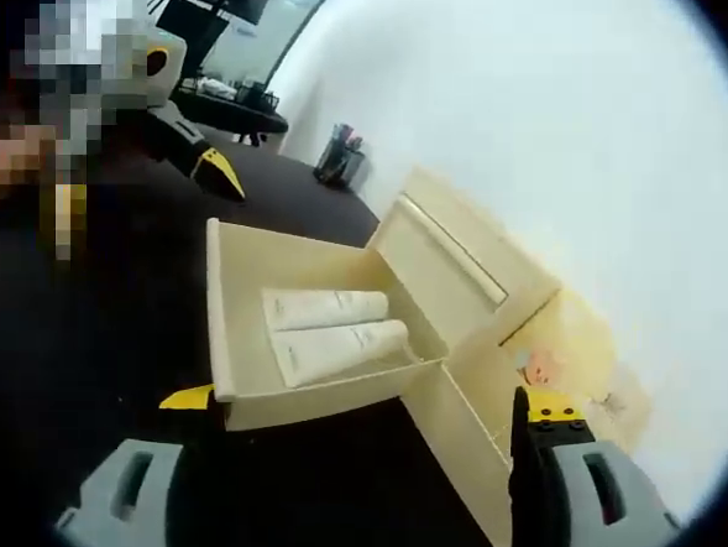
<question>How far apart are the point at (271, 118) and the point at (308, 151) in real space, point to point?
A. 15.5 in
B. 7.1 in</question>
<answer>A</answer>
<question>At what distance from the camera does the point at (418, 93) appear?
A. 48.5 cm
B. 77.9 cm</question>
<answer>A</answer>
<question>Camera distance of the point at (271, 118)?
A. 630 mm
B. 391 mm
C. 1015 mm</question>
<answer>C</answer>
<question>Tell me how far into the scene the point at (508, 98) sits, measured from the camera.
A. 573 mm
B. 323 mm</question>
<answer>B</answer>
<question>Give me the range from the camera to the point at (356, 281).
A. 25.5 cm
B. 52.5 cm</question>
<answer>A</answer>
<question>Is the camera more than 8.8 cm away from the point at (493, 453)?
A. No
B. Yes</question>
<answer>B</answer>
